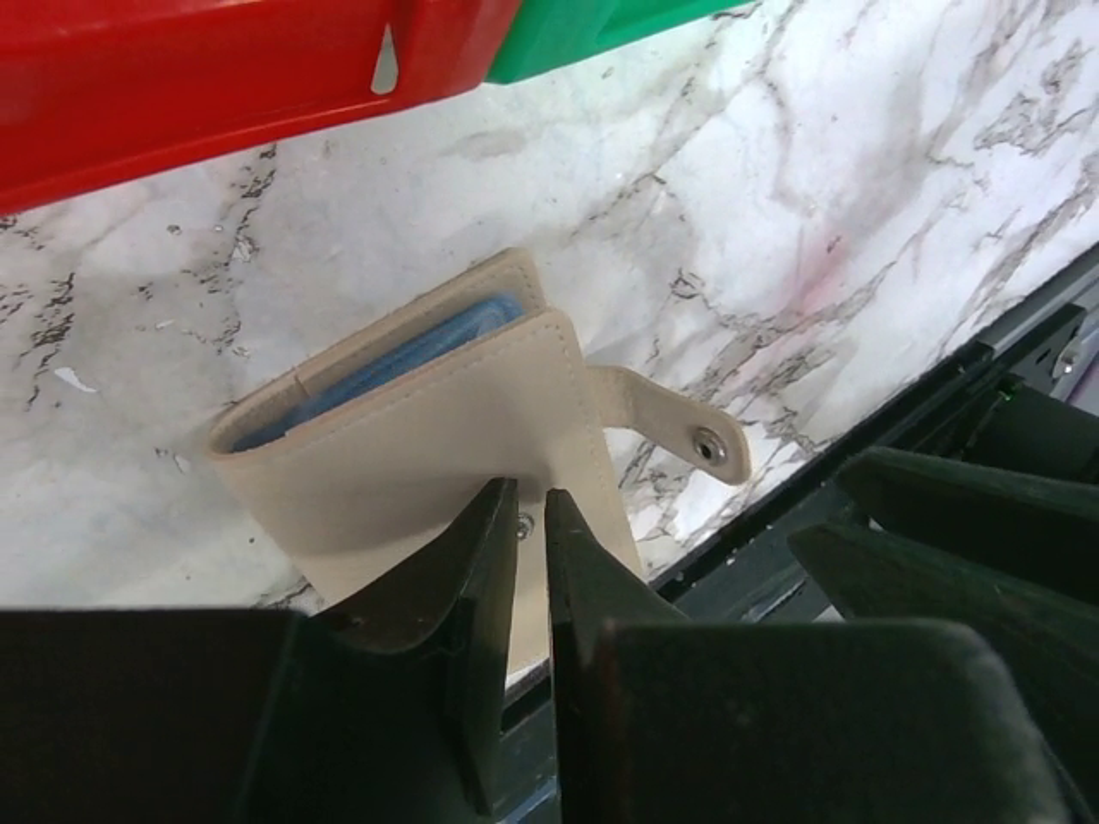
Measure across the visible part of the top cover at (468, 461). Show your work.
Physical size ≈ 7.8 cm
Edges: (320, 592), (584, 360)
Apparent size = √((584 − 320)² + (592 − 360)²) = 351 px
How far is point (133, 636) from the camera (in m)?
0.034
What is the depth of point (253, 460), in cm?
12.6
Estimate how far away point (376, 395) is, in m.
0.130
